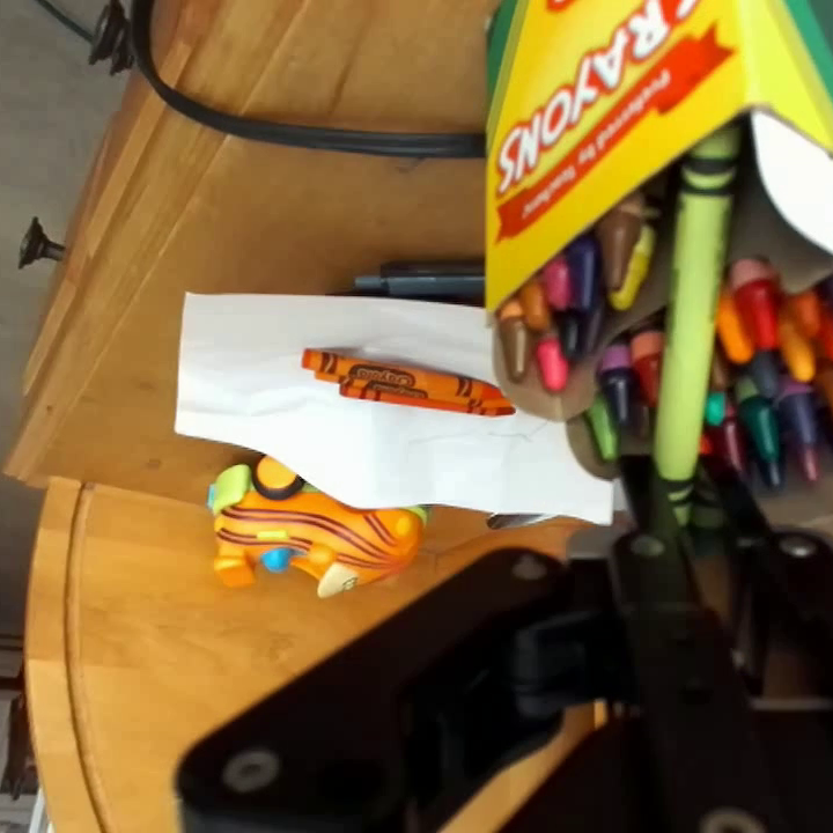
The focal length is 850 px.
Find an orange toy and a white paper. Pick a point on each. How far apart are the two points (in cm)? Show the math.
Orange toy: at (286, 528), depth ~ 46.5 cm
White paper: at (389, 455), depth ~ 43.9 cm
Gap across the image ~ 7.3 cm
Depth gap = 46.5 - 43.9 = 2.6 cm
Straight-line distance = sqrt(gap across the image**2 + depth gap**2) = sqrt(7.3**2 + 2.6**2) = 7.7 cm
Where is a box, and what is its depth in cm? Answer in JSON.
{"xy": [626, 76], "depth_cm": 13.7}
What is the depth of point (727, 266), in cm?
14.0
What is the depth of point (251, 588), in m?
0.567
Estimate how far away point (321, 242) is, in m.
0.296
